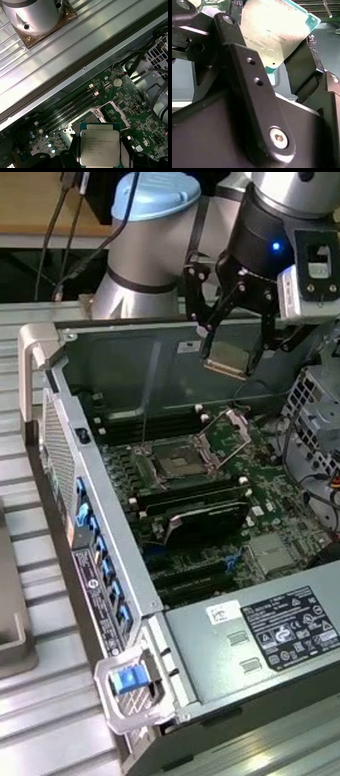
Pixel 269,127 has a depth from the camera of 7 cm.
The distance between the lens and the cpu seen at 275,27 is 14 cm.
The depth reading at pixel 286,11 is 14 cm.
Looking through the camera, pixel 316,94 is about 12 cm away.
